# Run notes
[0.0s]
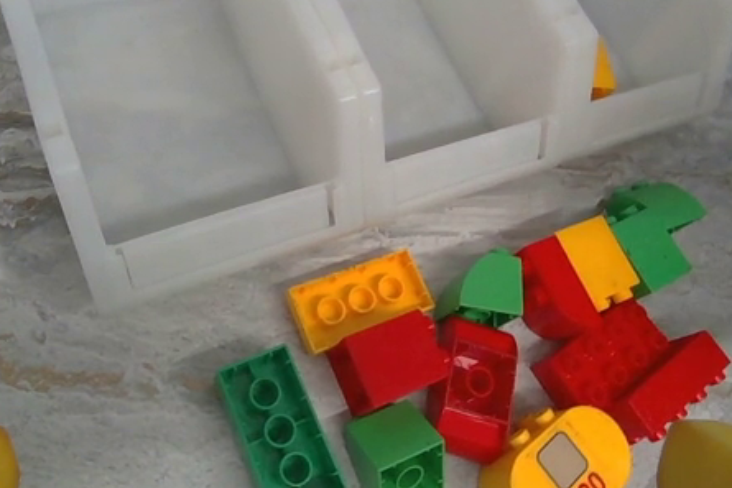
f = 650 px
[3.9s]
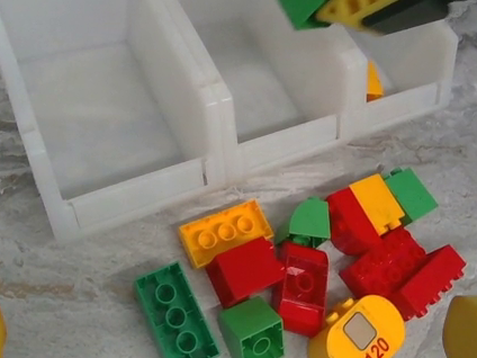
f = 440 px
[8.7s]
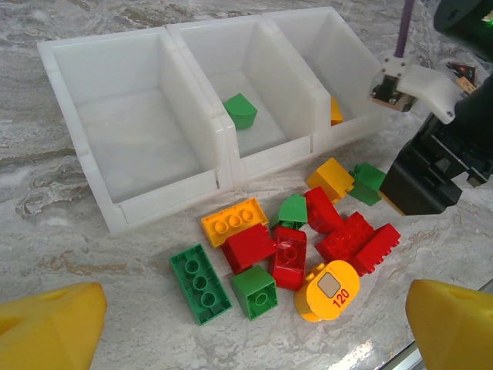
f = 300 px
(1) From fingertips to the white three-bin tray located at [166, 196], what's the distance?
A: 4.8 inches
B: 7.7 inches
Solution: B: 7.7 inches
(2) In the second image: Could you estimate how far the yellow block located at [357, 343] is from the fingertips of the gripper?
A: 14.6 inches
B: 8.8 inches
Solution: B: 8.8 inches
